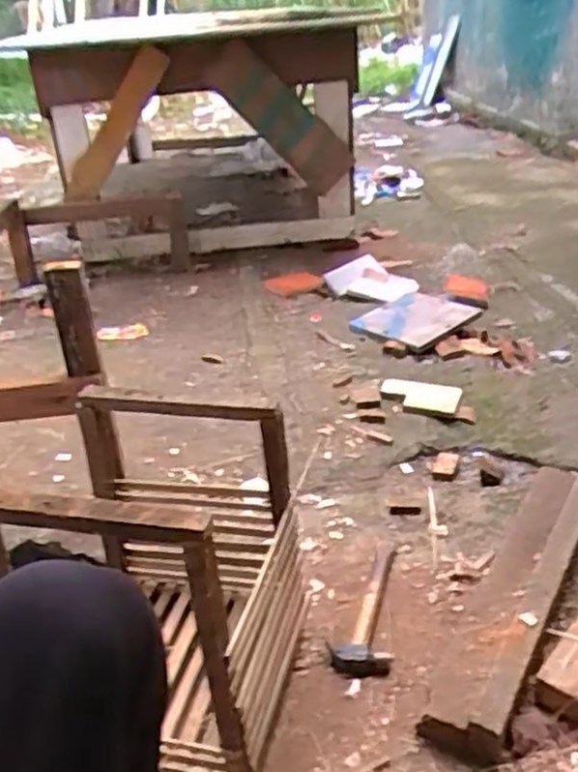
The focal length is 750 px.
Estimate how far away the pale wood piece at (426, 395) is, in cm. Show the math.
Edges: (380, 391), (459, 403)
Physical size: about 17.7 cm
Size in the image = sqrt((459 - 380)^2 + (403 - 391)^2) = 80 px
Depth = focal length * physical size / size in the image = 750 * 17.7 / 80 = 165.9 cm
